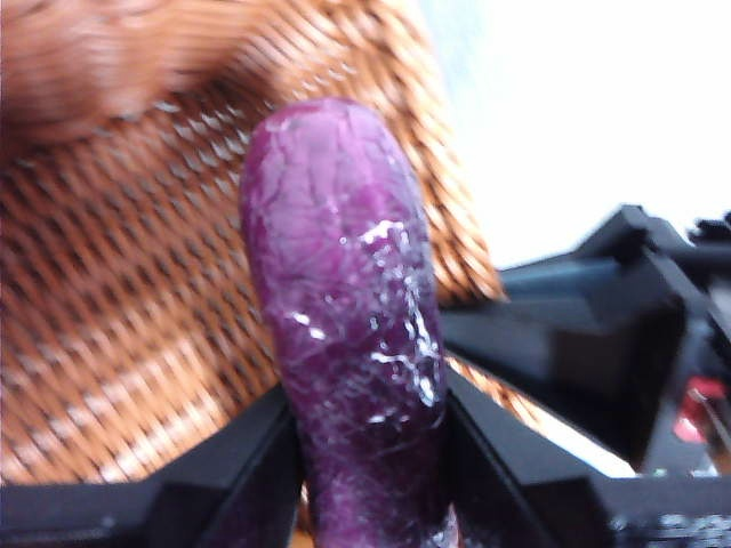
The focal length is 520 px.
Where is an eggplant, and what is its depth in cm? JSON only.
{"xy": [344, 285], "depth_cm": 8.5}
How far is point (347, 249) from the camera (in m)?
0.084
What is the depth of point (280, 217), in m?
0.084
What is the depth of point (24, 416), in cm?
16.9
